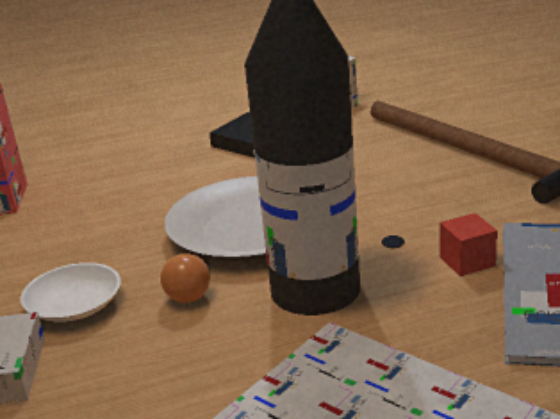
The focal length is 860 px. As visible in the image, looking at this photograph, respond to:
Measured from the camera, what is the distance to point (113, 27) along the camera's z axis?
66.51 inches

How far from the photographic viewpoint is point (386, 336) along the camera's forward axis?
0.766 metres

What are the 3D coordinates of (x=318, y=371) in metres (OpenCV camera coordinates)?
(0.032, 0.133, 0.706)

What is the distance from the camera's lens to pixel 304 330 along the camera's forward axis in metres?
0.785

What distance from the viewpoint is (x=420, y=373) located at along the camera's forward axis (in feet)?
2.267

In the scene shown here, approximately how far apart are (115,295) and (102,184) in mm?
282

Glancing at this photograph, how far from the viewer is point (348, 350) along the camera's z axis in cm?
72.7

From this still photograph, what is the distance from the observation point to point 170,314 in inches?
32.59

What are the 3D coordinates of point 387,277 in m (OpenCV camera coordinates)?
(0.107, 0.067, 0.849)

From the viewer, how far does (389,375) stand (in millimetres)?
693

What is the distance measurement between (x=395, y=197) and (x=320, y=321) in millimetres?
251

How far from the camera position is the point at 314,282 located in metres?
0.786

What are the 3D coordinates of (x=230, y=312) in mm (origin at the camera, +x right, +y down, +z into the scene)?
(-46, 98, 821)

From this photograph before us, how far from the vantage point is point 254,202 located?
100.0 centimetres
